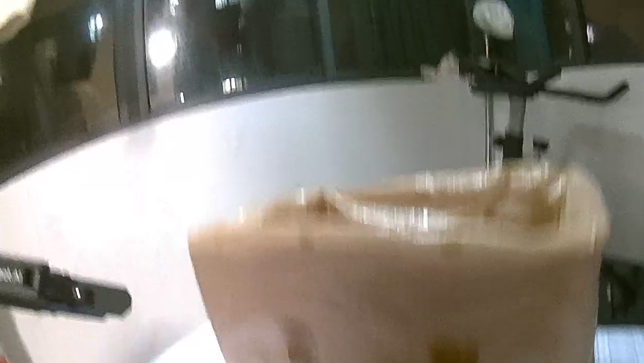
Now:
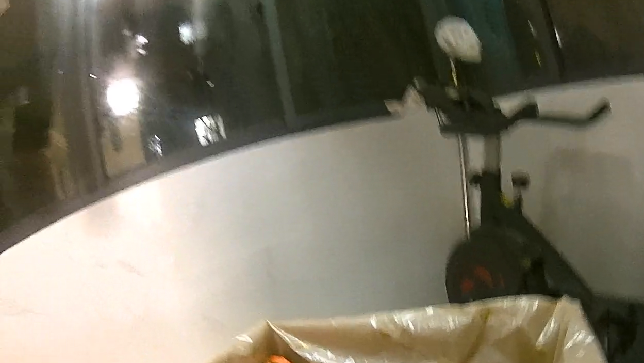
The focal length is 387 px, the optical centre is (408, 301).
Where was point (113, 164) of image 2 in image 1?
[153, 97]
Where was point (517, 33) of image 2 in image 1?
[549, 16]
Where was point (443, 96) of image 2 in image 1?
[475, 65]
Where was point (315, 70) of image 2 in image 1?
[356, 30]
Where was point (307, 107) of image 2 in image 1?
[345, 62]
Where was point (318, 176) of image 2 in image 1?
[352, 126]
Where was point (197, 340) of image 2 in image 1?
hidden
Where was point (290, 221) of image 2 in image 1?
[321, 163]
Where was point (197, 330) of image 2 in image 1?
hidden
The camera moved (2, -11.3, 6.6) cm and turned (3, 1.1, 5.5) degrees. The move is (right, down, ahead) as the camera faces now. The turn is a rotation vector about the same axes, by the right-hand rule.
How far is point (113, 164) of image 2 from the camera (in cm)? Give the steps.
Match in image 1: (153, 97)
Lens distortion: too large to triangulate
Depth by eye ≈ 89.7 cm
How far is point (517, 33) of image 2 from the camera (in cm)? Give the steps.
Match in image 1: (549, 16)
Lens distortion: too large to triangulate
Depth by eye ≈ 114.5 cm
